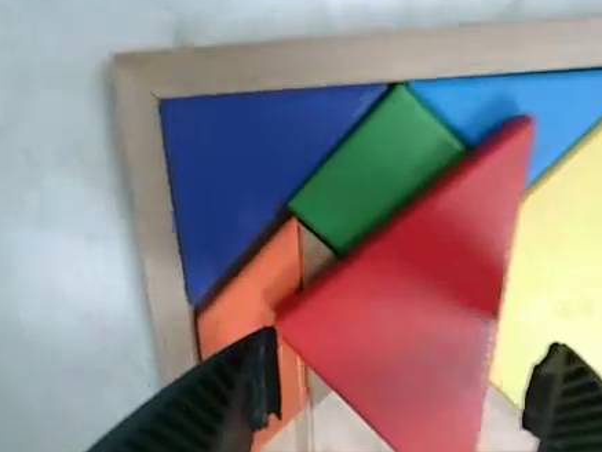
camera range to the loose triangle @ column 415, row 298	137mm
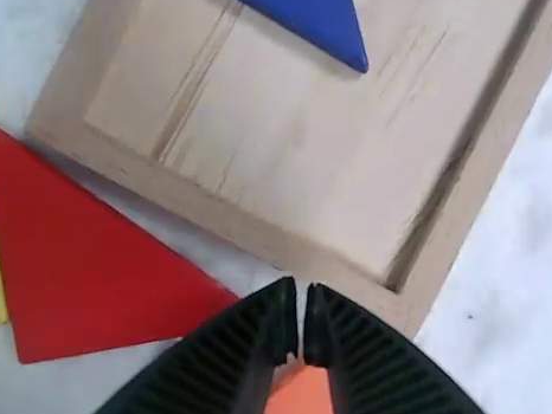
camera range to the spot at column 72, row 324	156mm
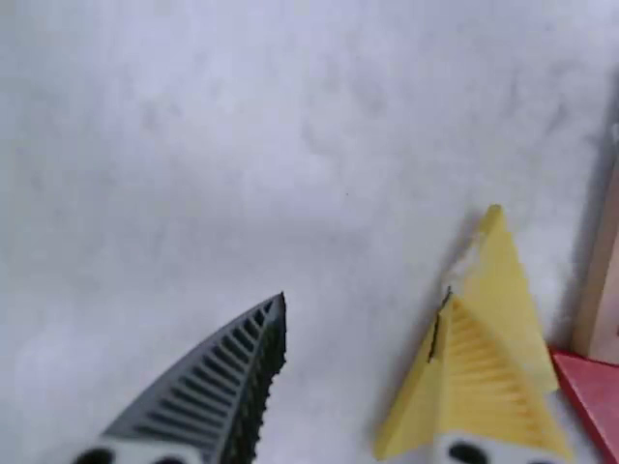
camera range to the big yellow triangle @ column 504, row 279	143mm
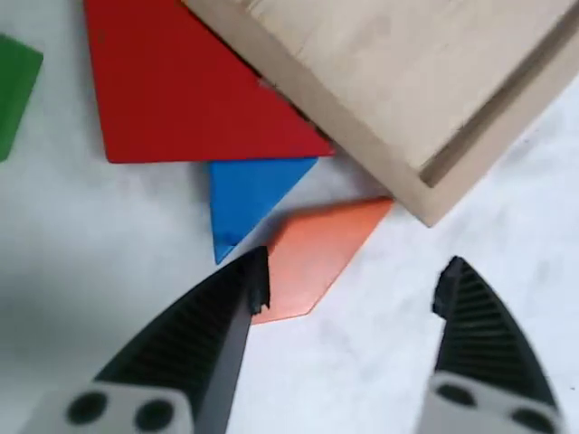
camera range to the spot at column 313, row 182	138mm
